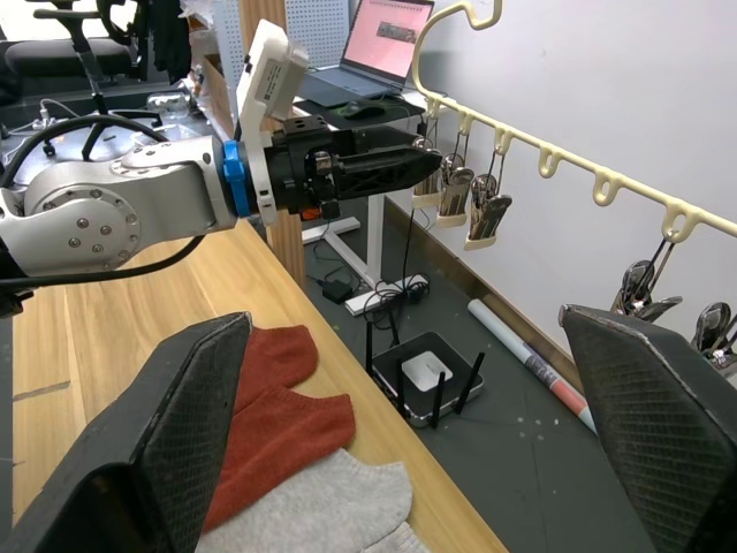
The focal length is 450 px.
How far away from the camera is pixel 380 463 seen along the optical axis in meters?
0.363

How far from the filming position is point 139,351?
0.466m

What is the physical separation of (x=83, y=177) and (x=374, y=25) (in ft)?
4.363

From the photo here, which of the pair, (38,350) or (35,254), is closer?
(35,254)

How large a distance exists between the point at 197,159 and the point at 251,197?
0.126 ft

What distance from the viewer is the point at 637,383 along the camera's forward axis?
76 mm

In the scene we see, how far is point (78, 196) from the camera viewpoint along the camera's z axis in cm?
23.0

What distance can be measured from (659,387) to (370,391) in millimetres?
366

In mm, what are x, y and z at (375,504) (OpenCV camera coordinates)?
(3, 172, 331)

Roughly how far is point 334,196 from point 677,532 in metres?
0.247

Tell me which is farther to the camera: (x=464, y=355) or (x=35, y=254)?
(x=464, y=355)

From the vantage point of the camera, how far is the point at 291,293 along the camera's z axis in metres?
0.541

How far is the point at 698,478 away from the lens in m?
0.063

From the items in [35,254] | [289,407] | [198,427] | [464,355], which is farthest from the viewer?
[464,355]

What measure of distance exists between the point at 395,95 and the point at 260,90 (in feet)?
3.678

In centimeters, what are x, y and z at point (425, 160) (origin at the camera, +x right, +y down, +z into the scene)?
(3.5, -7.3, 29.4)

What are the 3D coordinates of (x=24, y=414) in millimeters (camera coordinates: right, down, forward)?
(-319, 130, 404)

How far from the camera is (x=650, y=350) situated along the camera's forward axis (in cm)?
7.4

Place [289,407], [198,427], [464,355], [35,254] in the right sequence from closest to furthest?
[198,427]
[35,254]
[289,407]
[464,355]

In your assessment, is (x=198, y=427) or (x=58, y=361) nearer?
(x=198, y=427)

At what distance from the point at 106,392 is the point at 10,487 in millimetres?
99

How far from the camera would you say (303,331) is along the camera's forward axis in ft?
1.528

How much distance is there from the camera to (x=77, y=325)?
1.626ft
